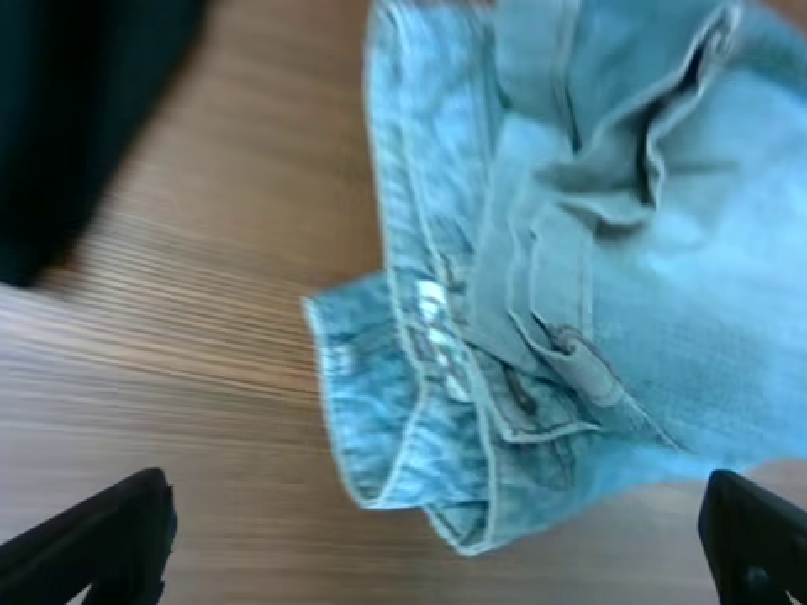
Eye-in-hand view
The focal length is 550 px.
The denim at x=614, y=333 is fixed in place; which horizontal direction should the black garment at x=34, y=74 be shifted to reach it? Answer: Right.
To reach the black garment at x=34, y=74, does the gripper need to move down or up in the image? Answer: Up.
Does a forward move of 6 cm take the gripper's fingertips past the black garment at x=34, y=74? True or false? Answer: False.
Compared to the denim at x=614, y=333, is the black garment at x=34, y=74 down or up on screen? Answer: Up.
